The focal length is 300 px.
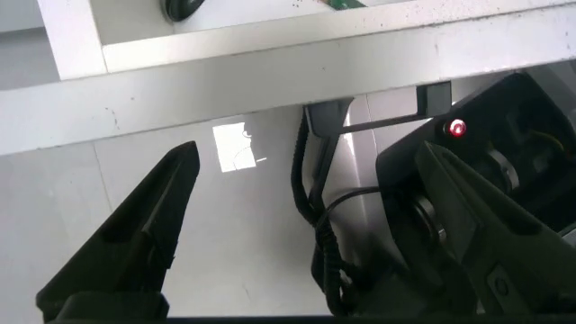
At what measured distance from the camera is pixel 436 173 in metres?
0.110

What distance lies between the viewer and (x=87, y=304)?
0.061 metres

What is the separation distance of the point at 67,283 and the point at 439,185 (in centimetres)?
11.5

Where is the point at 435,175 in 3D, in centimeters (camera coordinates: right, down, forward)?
(5.7, 0.4, 11.1)

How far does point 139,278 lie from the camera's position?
0.076 meters

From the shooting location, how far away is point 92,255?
0.240ft

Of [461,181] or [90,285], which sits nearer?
[90,285]

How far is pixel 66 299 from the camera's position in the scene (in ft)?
0.209

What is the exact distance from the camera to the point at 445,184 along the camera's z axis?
10.2 cm

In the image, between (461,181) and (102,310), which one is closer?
(102,310)

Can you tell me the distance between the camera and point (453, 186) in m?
0.097

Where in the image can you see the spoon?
[180,7]

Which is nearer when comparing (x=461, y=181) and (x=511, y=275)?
(x=511, y=275)

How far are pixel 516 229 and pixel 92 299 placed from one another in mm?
108

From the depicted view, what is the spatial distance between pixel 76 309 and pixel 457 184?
11.0 cm

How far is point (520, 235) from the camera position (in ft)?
0.262

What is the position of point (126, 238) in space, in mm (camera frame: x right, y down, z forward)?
(-44, 20, 80)

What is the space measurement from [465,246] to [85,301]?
10.3cm
